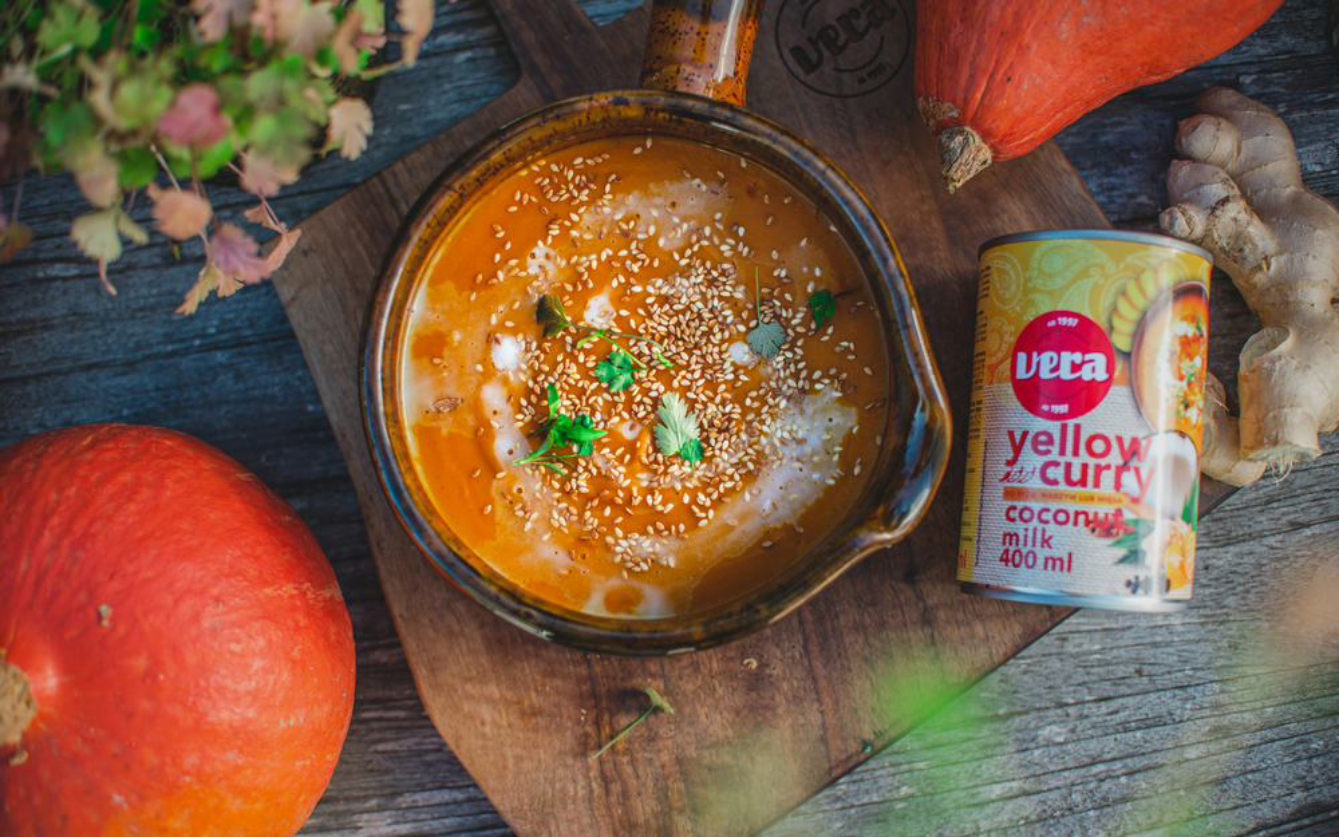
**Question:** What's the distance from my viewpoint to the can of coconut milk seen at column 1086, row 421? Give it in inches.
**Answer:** approximately 12.2 inches

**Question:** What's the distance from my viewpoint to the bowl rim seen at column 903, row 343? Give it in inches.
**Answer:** approximately 12.4 inches

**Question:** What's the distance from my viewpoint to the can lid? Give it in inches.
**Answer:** approximately 12.2 inches

